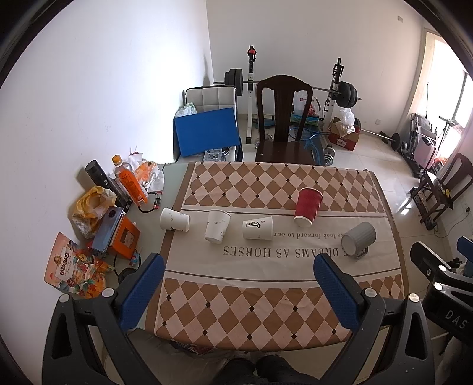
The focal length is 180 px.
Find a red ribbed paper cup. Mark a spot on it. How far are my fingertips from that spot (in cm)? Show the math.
Where the fingertips would meet: pixel (237, 248), depth ≈ 13.1 cm
Red ribbed paper cup: pixel (307, 203), depth ≈ 55.4 cm
Forward = object depth − fingertip depth = 55.4 − 13.1 = 42.3 cm
Right of the fingertips ≈ 22.6 cm
Down from the fingertips ≈ -2.7 cm
Straight-line distance = √(forward² + right² + down²) = √(42.3² + 22.6² + (-2.7)²) = 48.0 cm
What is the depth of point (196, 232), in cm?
58.7
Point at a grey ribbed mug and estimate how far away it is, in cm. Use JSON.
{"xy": [358, 238], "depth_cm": 45.7}
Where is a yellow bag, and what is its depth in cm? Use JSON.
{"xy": [92, 204], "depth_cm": 45.7}
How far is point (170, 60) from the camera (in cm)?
88.7
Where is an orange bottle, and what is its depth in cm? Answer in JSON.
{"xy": [129, 183], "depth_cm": 55.3}
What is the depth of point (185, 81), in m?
1.211
